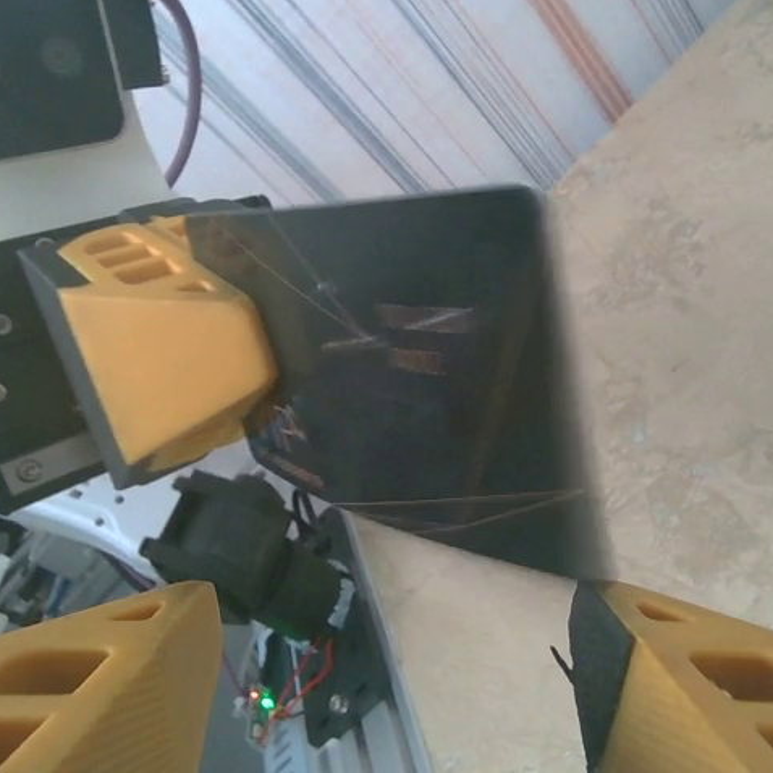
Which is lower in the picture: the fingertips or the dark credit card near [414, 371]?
The fingertips.

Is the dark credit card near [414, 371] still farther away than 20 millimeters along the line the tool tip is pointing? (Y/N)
N.

